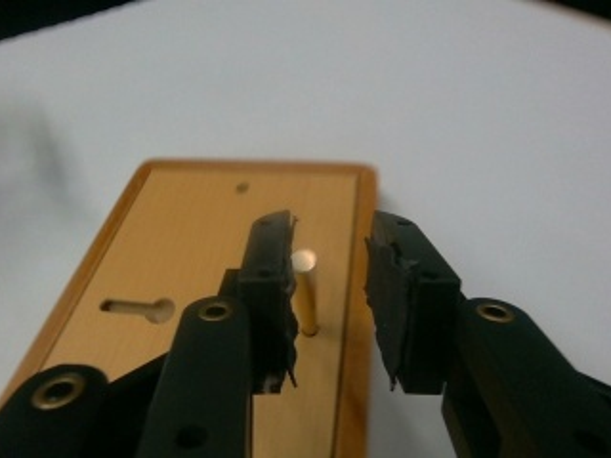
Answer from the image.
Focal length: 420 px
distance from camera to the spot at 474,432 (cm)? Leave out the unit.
6.8
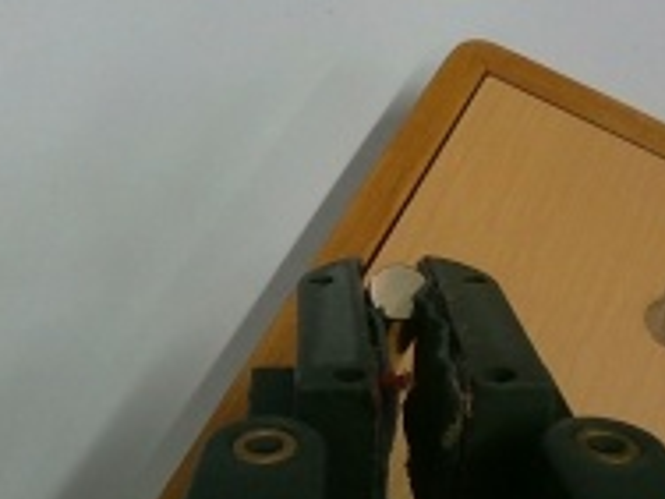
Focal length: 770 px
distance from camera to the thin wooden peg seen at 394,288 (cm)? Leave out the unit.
10.4
